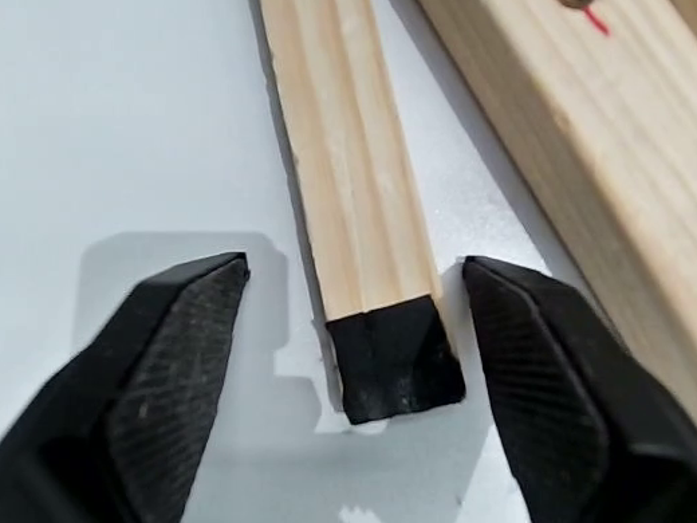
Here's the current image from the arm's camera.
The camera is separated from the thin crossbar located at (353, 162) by 10 cm.
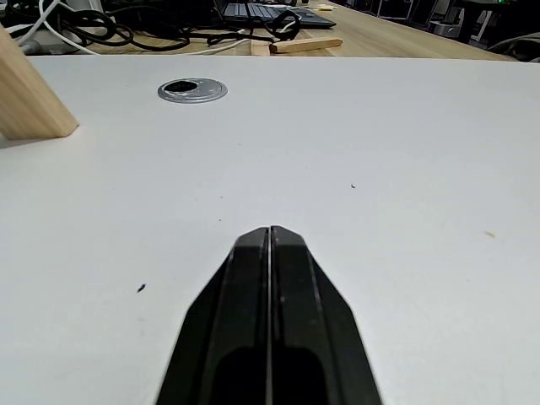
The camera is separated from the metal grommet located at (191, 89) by 25 cm.
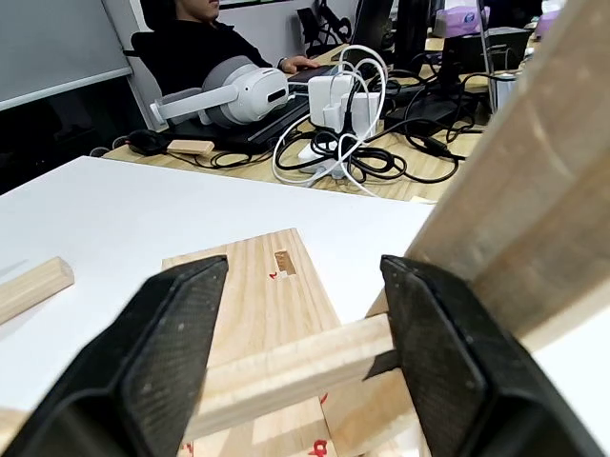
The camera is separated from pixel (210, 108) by 55 cm.
